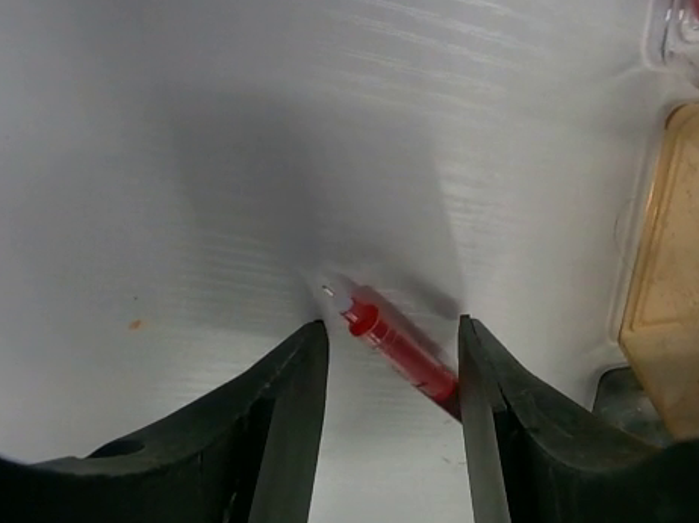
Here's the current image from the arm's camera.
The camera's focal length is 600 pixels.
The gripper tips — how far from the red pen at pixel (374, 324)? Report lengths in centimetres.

0.5 cm.

